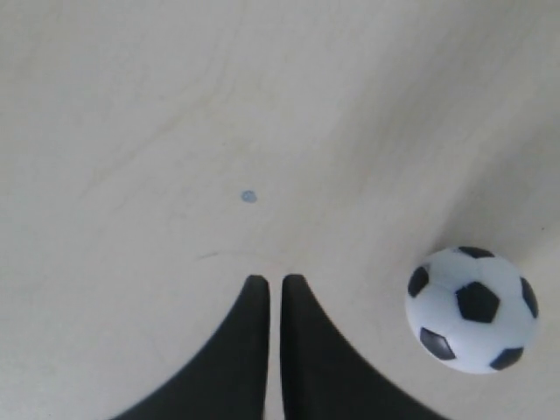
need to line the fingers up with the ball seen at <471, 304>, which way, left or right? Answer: right
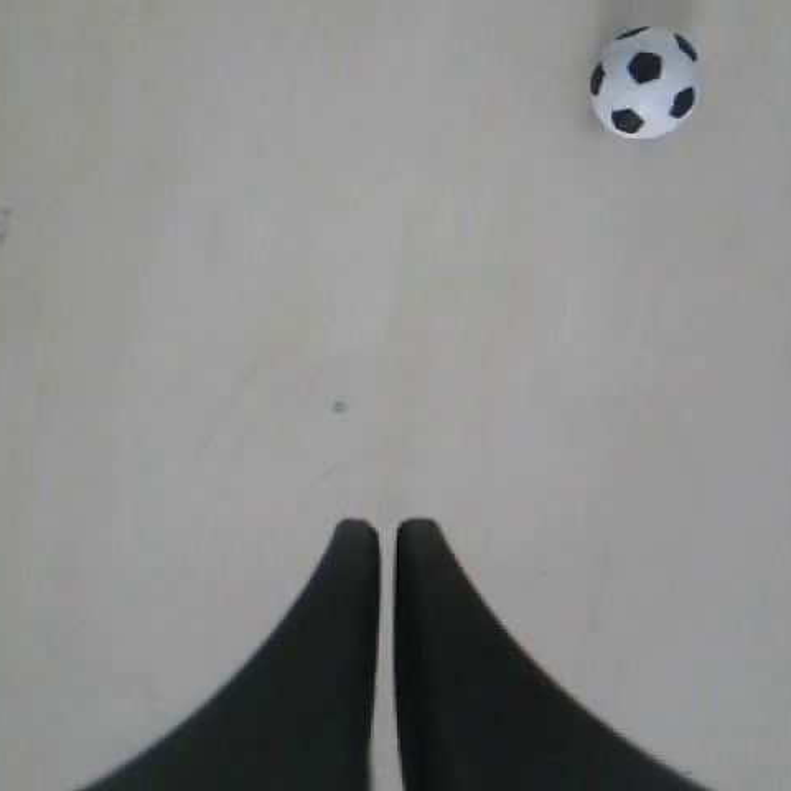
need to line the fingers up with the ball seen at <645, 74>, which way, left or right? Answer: right
